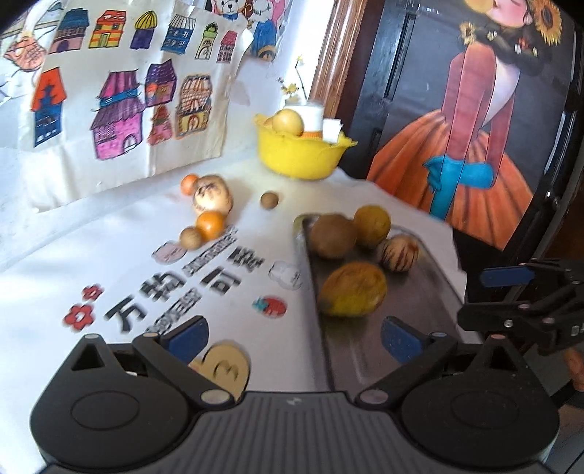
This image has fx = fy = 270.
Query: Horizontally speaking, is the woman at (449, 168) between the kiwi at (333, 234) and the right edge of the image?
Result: yes
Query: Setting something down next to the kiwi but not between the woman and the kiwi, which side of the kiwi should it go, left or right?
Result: left
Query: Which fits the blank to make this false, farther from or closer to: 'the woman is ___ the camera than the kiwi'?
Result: closer to
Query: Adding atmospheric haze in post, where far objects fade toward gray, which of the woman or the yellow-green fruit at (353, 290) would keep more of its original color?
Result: the yellow-green fruit
